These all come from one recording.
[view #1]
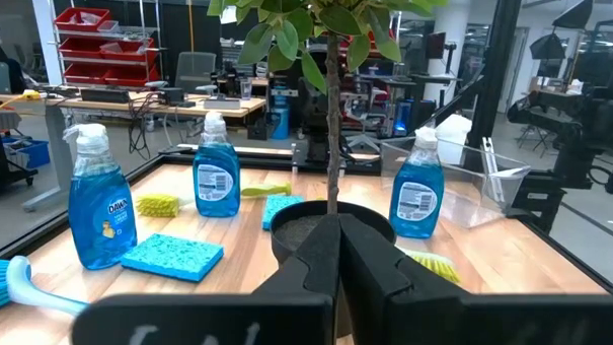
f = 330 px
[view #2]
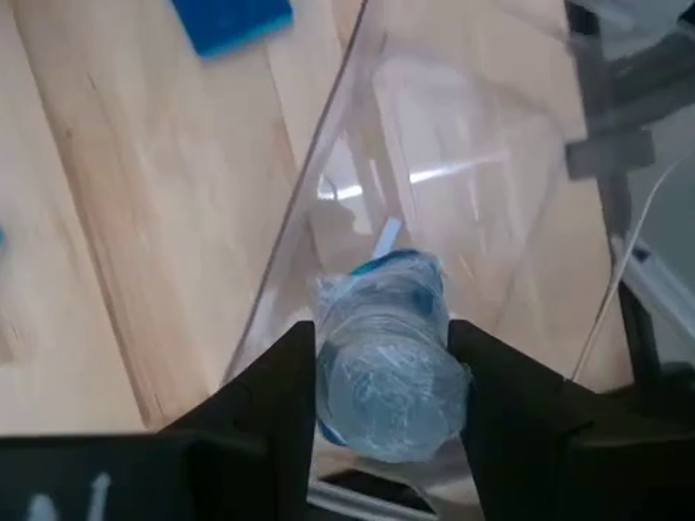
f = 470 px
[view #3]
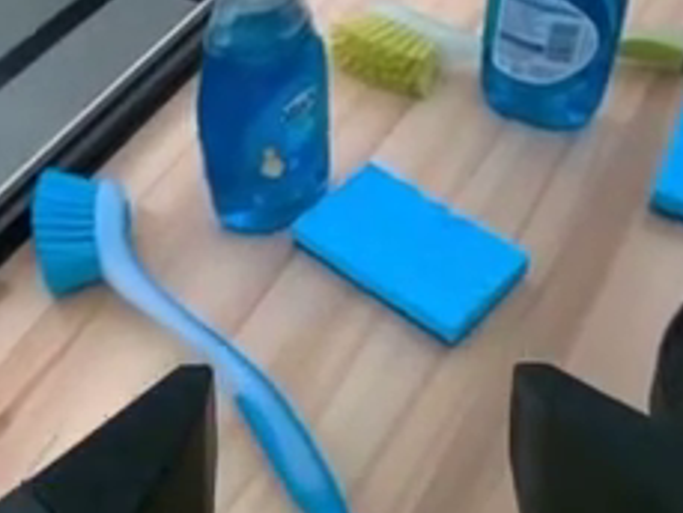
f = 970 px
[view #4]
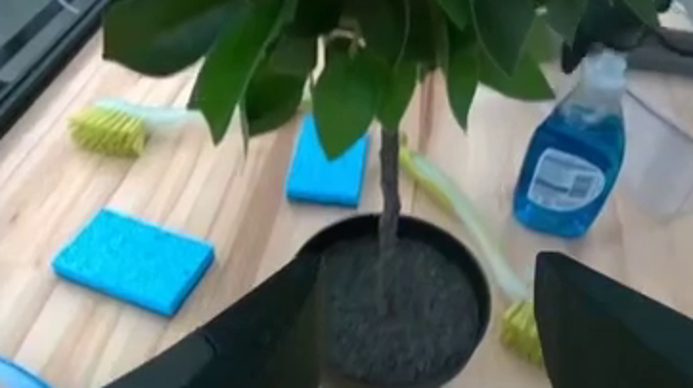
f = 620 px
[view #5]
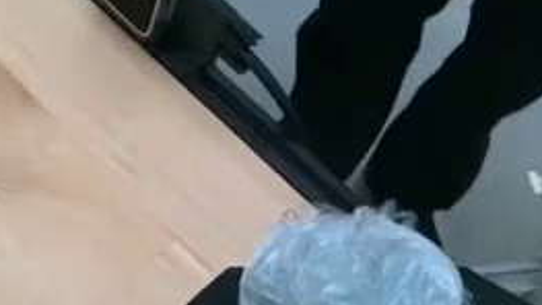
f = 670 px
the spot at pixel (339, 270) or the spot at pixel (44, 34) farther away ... spot at pixel (44, 34)
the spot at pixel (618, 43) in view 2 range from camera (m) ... 0.3
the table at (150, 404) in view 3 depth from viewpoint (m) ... 0.1
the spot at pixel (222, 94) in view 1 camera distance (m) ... 2.3
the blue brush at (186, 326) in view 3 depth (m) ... 0.4
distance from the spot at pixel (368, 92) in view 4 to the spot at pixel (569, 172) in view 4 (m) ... 0.3
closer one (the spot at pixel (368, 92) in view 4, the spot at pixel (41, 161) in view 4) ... spot at pixel (368, 92) in view 4
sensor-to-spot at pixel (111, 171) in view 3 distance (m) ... 0.5
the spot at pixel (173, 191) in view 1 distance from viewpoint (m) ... 0.6
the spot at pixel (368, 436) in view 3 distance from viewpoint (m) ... 0.4
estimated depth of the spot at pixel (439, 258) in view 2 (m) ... 0.3
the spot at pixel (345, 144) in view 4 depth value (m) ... 0.2
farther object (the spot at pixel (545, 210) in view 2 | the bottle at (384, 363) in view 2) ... spot at pixel (545, 210) in view 2
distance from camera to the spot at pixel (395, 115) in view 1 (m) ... 4.2
